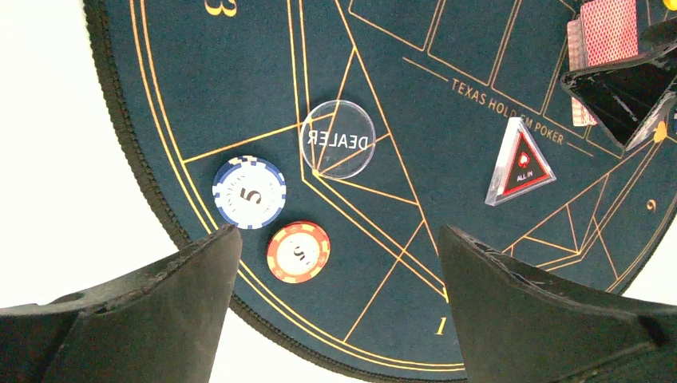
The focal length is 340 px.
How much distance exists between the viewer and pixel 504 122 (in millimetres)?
274

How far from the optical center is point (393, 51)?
8.95 inches

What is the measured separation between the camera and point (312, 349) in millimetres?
246

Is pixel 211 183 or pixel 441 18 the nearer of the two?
pixel 211 183

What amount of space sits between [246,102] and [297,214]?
0.075 meters

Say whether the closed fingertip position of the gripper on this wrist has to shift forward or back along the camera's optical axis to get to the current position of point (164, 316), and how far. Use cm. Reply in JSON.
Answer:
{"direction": "back", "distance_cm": 6.2}

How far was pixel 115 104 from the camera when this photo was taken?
176 millimetres

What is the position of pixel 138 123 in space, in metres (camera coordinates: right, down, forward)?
(-0.107, -0.036, 0.180)

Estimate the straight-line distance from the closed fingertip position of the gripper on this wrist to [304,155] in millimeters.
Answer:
80

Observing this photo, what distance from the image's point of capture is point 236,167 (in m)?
0.194

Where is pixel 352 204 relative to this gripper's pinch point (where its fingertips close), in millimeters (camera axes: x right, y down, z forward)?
(10, -9, 87)

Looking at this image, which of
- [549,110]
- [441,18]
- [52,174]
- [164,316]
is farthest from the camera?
[549,110]

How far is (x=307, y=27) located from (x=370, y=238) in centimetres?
14.5

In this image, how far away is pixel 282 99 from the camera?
206 mm

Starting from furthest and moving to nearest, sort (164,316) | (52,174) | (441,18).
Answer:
(441,18), (52,174), (164,316)

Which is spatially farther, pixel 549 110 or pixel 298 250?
pixel 549 110

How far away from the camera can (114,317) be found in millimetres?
68

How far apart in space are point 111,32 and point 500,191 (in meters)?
0.275

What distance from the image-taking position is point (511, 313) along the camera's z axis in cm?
8.5

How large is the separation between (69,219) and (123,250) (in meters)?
0.030

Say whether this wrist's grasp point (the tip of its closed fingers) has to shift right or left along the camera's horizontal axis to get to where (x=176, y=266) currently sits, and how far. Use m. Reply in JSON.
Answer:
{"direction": "left", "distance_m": 0.044}

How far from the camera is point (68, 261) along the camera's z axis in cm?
18.2

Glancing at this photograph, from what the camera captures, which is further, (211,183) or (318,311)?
(318,311)

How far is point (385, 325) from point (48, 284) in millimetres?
215

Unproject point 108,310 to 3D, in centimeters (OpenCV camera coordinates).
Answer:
(-4.5, 2.3, 6.6)

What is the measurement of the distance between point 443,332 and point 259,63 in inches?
9.95

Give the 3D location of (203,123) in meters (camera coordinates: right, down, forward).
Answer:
(-0.077, -0.039, 0.192)
